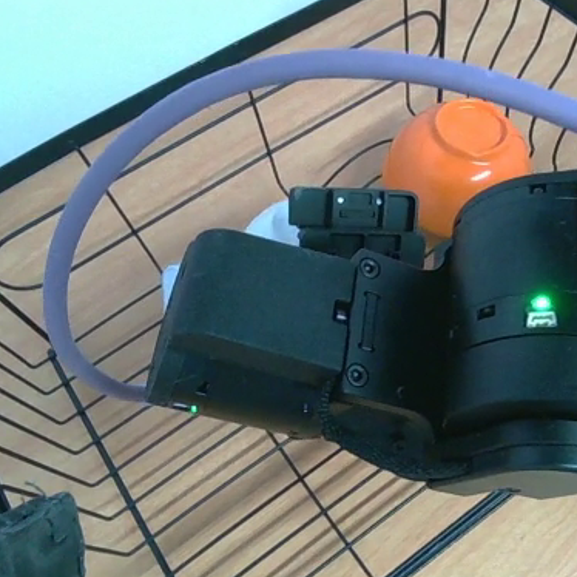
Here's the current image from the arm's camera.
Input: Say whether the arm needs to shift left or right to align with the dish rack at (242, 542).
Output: left
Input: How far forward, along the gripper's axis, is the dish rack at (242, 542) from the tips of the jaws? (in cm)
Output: 22.0cm
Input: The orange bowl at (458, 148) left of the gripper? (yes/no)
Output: no
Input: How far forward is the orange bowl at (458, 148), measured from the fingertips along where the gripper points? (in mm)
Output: 363mm
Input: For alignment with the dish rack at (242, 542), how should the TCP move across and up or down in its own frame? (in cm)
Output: left: 8.0cm; down: 23.1cm
